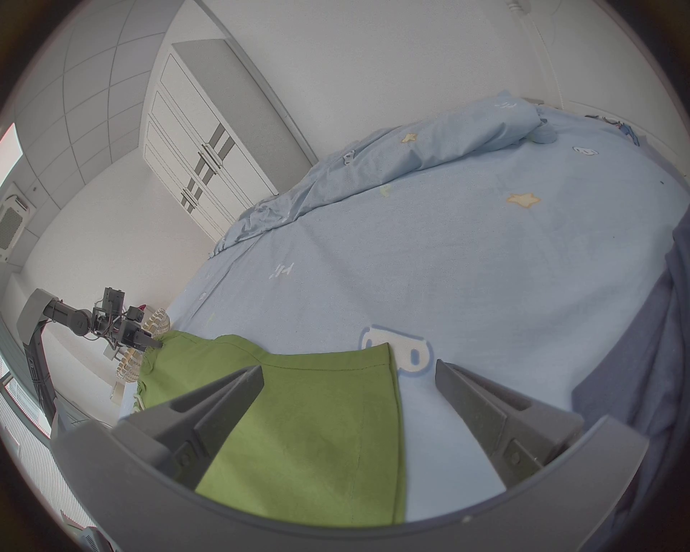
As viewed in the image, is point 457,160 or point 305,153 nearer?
point 457,160

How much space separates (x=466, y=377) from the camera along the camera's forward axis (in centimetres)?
6.6

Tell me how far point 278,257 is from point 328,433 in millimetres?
311

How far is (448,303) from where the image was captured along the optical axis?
11.7 centimetres

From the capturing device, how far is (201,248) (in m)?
2.077

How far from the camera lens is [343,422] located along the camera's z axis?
93mm

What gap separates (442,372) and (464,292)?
2.43 inches

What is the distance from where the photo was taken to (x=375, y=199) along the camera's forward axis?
0.307 m

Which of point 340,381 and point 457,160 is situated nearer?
point 340,381

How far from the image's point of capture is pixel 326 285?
20.4 centimetres

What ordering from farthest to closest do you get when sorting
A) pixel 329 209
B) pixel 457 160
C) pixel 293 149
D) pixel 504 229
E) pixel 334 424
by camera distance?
1. pixel 293 149
2. pixel 329 209
3. pixel 457 160
4. pixel 504 229
5. pixel 334 424

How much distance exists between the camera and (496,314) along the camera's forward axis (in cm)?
9.3

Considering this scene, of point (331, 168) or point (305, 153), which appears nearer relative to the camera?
point (331, 168)

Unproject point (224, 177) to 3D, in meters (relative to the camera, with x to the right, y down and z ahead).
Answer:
(-0.935, -0.776, 1.201)

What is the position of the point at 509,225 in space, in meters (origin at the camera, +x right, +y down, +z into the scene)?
(0.146, -0.045, 0.127)

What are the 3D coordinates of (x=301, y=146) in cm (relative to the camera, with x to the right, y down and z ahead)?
(-35.1, -107.7, 132.8)

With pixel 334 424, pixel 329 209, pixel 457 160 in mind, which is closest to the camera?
pixel 334 424

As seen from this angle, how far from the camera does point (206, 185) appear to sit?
133.2cm

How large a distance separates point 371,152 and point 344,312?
397 millimetres

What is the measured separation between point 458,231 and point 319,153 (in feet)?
5.142

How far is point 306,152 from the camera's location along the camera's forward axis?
1.358 meters

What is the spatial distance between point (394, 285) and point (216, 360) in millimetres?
194

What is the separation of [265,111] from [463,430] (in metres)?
1.774
